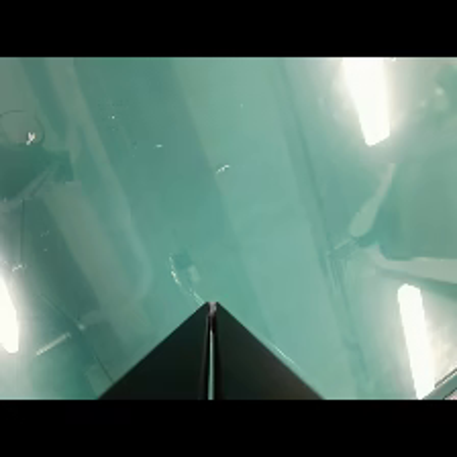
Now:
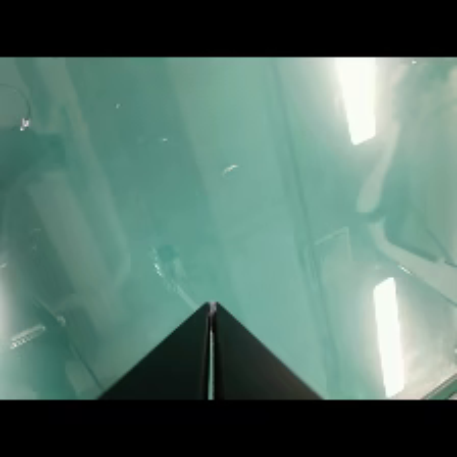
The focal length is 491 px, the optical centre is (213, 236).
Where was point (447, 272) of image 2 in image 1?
out of view
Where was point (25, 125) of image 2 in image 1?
[31, 139]
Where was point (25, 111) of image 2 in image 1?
[31, 125]
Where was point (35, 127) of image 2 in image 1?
[41, 139]
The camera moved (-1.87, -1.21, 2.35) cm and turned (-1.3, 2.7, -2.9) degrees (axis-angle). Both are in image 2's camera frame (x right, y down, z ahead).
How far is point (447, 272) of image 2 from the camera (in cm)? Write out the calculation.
Match in image 1: out of view, so can't triangulate
Estimated depth ~ 48.9 cm
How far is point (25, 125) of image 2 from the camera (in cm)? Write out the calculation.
Match in image 1: (31, 139)
Lens distortion: small
Without the rotation = (31, 139) rotated by (1.3, -2.7, 2.9) degrees = (9, 116)
Disparity in x = 9 - 25 = -16 px
Pixels from centre = 9 - 213 = -204 px
Depth = (focal length * move right - pixels from centre * move ahead) / disparity = (491 * (-1.87) - (-204) * 2.35) / (-16) = (-918.17 - (-479.4)) / (-16) = -438.77 / (-16) = 27.4 cm
